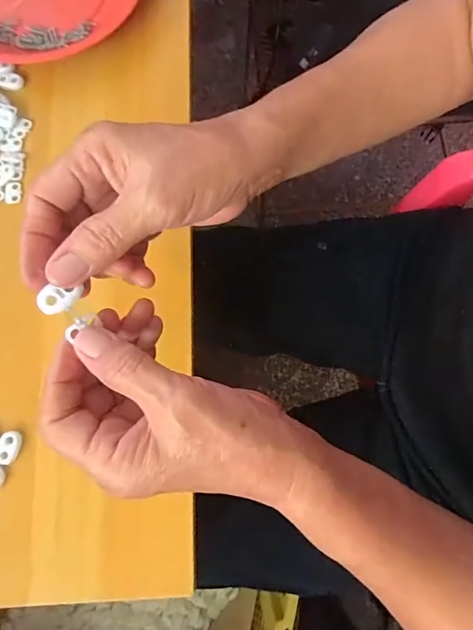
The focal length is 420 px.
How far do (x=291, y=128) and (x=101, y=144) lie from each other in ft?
0.338

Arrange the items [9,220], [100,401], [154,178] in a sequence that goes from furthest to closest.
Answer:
1. [9,220]
2. [100,401]
3. [154,178]

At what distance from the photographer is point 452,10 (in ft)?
0.846

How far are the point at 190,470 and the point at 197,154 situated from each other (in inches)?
6.01

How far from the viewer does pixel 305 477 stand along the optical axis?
21.1 cm

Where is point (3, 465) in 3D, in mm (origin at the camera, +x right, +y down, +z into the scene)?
(-162, 104, 318)

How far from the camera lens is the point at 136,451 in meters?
0.203

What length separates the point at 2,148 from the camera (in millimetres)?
358

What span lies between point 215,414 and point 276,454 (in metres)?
0.037

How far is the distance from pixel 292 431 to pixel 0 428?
0.226 metres

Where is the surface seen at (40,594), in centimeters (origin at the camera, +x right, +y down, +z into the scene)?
(-13.0, 18.6, 30.9)

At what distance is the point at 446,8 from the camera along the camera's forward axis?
0.859 ft

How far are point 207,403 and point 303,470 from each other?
2.34 inches

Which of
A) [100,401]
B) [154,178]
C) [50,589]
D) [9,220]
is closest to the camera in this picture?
[154,178]

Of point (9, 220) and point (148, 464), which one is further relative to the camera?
point (9, 220)

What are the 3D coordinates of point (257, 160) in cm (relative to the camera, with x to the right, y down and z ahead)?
(1.2, -8.5, 22.2)

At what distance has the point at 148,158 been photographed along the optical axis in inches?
7.91

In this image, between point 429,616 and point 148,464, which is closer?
point 148,464

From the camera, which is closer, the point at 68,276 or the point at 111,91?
the point at 68,276

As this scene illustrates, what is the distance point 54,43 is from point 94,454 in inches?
14.25

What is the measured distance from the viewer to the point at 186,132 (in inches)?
8.31

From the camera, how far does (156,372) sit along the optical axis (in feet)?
0.665

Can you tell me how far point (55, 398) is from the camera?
8.38 inches
